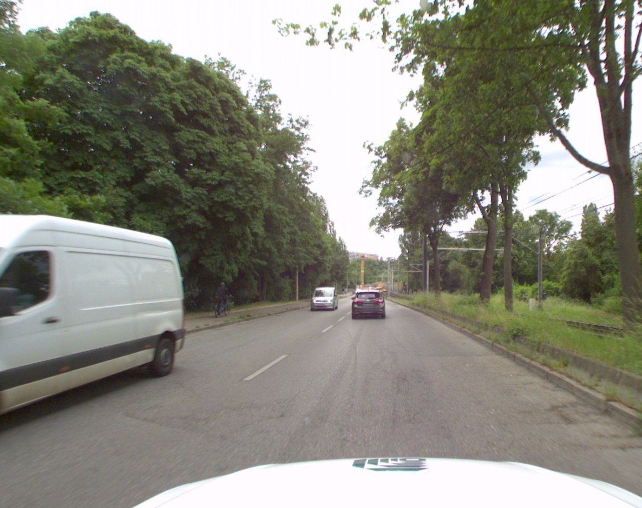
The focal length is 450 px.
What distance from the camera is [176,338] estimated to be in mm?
9084

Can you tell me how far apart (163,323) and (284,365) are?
7.74 ft

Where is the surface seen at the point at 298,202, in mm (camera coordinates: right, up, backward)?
(-1862, 4805, -44062)

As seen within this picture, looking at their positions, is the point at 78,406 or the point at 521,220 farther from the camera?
the point at 521,220

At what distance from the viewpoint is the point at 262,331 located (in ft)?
57.5

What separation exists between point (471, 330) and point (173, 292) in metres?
8.82

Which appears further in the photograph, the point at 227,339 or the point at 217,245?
the point at 217,245

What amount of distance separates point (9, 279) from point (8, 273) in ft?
0.29

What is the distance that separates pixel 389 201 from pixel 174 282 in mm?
23681

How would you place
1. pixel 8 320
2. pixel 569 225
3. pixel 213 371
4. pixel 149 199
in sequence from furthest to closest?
pixel 569 225 → pixel 149 199 → pixel 213 371 → pixel 8 320

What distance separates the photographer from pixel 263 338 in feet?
48.0

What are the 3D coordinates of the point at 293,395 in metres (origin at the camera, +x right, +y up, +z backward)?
(-0.36, -2.01, -6.50)

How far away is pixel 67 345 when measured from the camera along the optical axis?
20.6 feet

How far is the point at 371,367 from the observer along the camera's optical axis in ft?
27.9

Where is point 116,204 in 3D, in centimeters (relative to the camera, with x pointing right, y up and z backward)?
(-878, 208, -2151)

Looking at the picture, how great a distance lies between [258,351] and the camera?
11.5m

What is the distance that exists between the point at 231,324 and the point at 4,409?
53.9ft

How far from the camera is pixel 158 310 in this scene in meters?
8.53

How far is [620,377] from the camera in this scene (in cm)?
544

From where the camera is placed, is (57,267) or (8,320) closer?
(8,320)

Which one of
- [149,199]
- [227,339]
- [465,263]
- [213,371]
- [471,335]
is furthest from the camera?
[465,263]

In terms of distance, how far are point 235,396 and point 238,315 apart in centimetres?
1991

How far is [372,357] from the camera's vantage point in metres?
9.71
